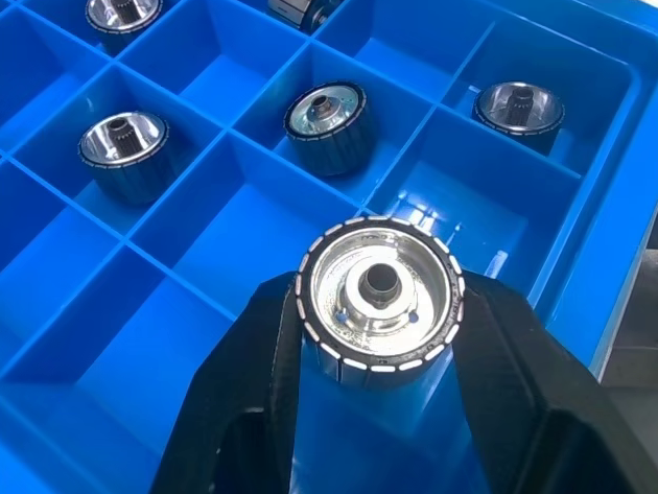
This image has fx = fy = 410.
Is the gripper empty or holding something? It is holding a round black and silver knob-like part between its two fingers.
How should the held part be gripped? Hold it gently but firmly by its outer sides, keeping the fingers off its shiny silver face.
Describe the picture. A black two-fingered gripper holds a round black and silver part above a blue divided tray, where similar parts sit in some of the compartments.
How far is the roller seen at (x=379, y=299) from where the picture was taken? The depth is 9.2 cm.
